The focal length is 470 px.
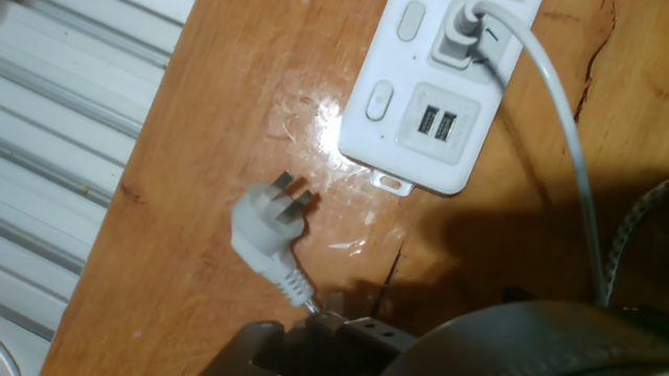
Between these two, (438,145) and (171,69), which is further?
(171,69)

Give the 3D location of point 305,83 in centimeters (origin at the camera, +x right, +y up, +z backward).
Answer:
(-2.0, 6.1, -27.0)

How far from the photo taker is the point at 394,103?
0.770ft

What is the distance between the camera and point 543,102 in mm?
257

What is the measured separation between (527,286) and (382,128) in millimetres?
119

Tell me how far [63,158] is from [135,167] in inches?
1.85

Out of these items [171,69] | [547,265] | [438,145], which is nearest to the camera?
[438,145]

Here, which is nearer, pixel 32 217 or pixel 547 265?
pixel 547 265

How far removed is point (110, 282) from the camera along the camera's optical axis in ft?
0.93

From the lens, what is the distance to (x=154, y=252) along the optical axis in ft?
0.92

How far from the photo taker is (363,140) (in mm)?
236

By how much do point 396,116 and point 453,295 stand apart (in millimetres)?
105

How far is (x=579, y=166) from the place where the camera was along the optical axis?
6.49 inches

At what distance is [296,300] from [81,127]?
0.17 metres

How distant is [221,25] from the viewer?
0.28 metres

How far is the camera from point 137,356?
0.28m

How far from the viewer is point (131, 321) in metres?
0.28

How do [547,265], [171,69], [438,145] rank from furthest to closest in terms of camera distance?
[171,69] > [547,265] > [438,145]

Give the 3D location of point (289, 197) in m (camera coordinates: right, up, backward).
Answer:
(-0.029, -0.004, -0.265)

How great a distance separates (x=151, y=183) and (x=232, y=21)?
0.347 feet

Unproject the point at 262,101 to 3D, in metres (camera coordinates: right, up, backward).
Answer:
(-0.045, 0.051, -0.272)

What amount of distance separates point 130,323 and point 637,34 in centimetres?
32.7

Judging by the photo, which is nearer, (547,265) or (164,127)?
(547,265)
